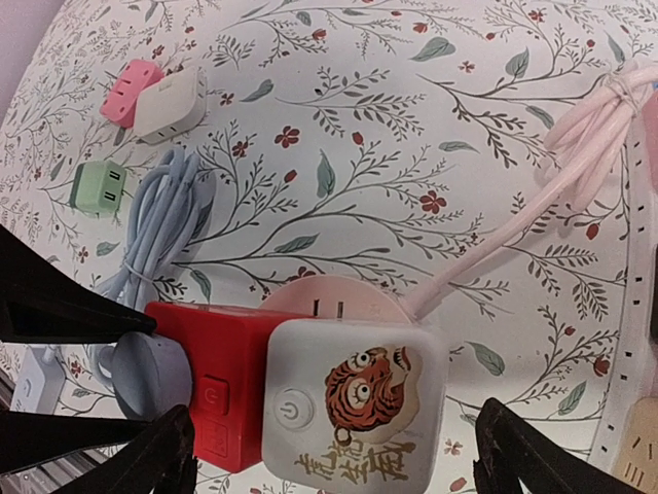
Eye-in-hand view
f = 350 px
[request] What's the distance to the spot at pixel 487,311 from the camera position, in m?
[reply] Approximately 0.178 m.
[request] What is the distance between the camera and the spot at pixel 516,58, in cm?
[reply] Maybe 19.8 cm.
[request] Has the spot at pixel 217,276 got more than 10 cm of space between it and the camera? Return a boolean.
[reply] True
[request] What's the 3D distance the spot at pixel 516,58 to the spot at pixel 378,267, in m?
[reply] It's about 0.176 m.
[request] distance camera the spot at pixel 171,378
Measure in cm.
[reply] The camera is 10.5 cm from the spot at pixel 171,378.
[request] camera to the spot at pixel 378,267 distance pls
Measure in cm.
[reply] 19.8 cm from the camera.
